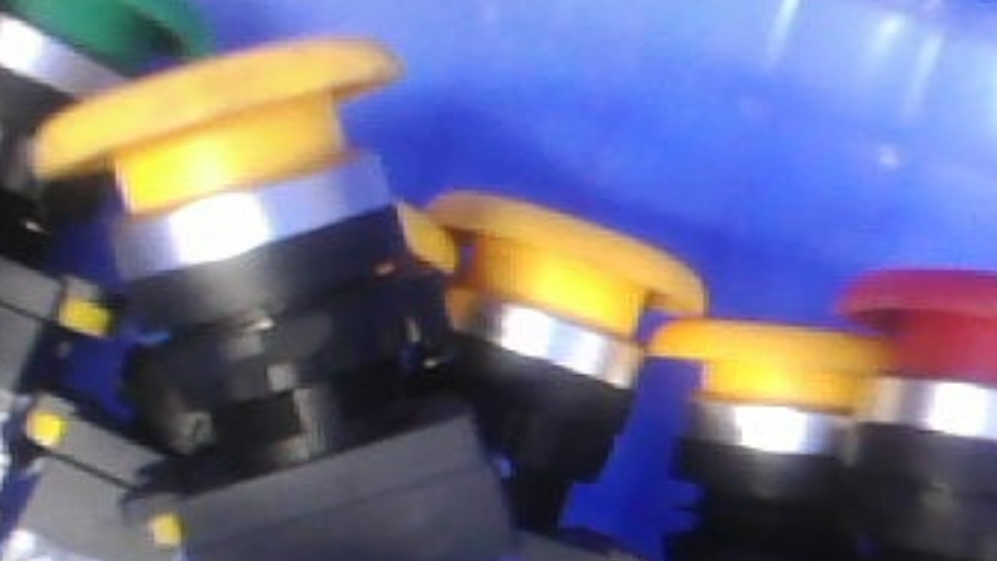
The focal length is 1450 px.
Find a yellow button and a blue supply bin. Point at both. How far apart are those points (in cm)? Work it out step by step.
Yellow button: at (247, 120), depth ≈ 13.9 cm
Blue supply bin: at (799, 40), depth ≈ 21.2 cm
Offset across the image ≈ 7.5 cm
Depth offset = 21.2 - 13.9 = 7.3 cm
Distance = sqrt(offset across the image^2 + depth offset^2) = sqrt(7.5^2 + 7.3^2) = 10.5 cm
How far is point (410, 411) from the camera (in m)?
0.150
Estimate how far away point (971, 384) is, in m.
0.157
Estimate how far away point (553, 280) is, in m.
0.177
